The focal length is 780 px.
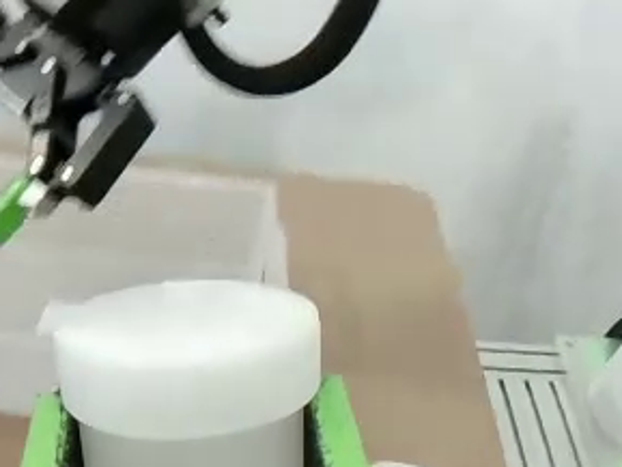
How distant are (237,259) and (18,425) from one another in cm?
23.8

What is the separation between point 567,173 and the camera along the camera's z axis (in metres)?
1.561

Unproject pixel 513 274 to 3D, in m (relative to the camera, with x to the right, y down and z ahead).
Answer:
(0.447, 0.090, 1.684)

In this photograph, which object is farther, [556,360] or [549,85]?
[549,85]

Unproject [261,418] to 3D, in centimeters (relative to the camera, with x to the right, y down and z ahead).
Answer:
(-0.8, 3.1, 12.9)

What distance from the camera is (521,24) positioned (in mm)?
1398

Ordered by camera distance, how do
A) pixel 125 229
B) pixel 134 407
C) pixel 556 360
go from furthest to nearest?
pixel 556 360 → pixel 125 229 → pixel 134 407

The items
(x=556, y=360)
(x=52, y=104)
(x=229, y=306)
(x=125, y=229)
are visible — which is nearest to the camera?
(x=229, y=306)

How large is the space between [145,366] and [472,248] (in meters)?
1.574

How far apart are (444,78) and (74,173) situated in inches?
46.36

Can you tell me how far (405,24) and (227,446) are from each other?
1345 mm

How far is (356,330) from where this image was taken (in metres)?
0.604

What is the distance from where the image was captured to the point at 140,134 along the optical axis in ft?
1.265

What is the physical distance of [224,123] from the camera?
4.803 feet

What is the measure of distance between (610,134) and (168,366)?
5.076ft

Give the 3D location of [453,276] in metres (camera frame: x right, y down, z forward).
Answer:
(0.128, 0.038, 0.695)

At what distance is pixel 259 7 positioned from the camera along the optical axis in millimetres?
1342

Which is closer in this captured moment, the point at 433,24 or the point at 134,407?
the point at 134,407

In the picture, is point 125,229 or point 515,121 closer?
point 125,229

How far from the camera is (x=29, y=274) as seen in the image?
1.934ft

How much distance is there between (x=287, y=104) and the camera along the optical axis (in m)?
1.453

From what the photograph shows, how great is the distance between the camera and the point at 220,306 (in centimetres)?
14.4

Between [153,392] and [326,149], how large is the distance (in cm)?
140.4
